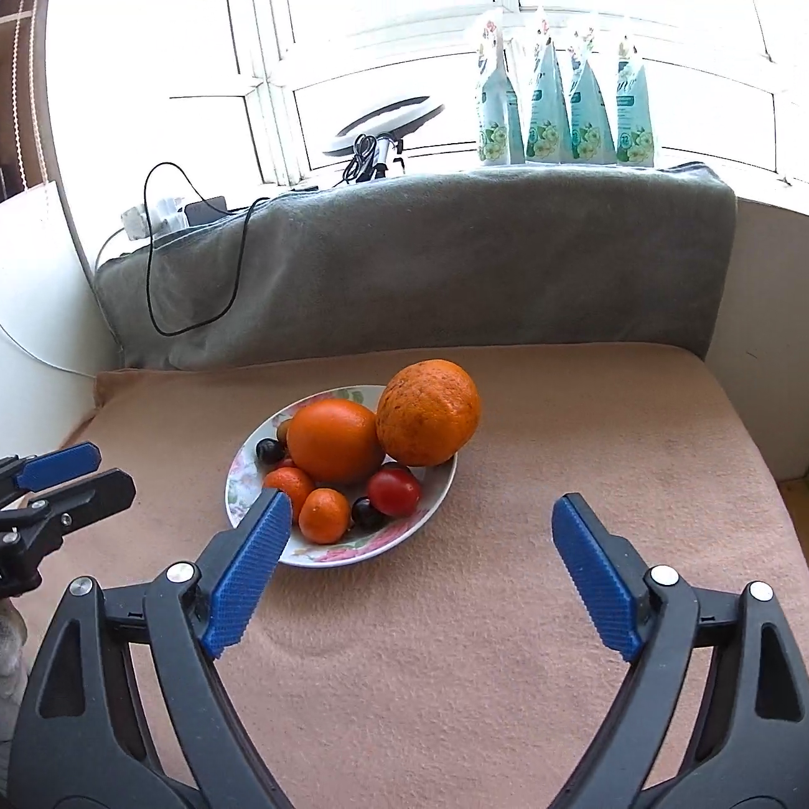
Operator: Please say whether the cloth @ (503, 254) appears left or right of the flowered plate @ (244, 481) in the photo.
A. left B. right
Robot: B
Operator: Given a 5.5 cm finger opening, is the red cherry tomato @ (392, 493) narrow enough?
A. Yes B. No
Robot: A
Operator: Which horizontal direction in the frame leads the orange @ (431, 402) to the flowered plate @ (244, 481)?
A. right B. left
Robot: B
